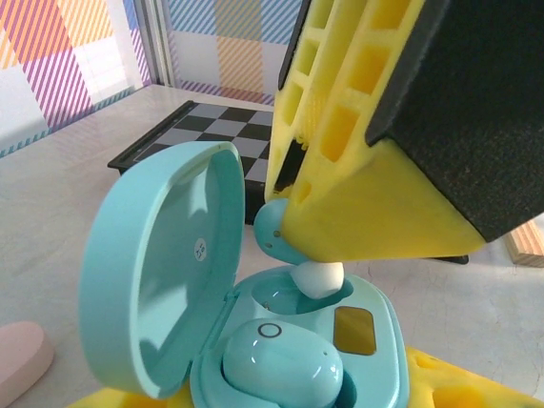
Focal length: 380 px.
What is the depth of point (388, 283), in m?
0.319
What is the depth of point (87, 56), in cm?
57.5
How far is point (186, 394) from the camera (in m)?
0.065
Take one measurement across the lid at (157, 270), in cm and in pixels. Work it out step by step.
Physical span ≈ 4.3 cm
Edge pixels: (129, 391), (189, 142)
Span in the image = √((189 − 129)² + (391 − 142)²) = 256 px
